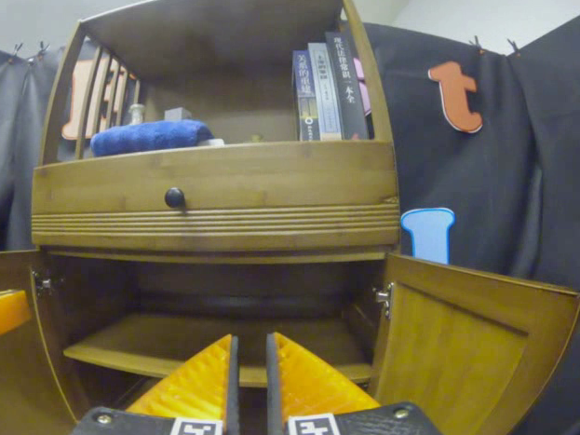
(1) Which is the far one, point (367, 59) or point (414, 306)?
Solution: point (367, 59)
(2) Measure how far point (193, 175) and point (41, 67) are from each other. Say it as you would aloud.
Solution: ninety-six centimetres
(3) Need depth of point (269, 203) from the camera. Say it as you would aloud.
Solution: thirty-four centimetres
(4) How far into the scene is point (332, 249), counting from the camera? Say it as you would aloud.
Solution: thirty-five centimetres
(5) What depth does the camera see point (193, 175) at? Say it as you would aloud.
Solution: thirty-five centimetres
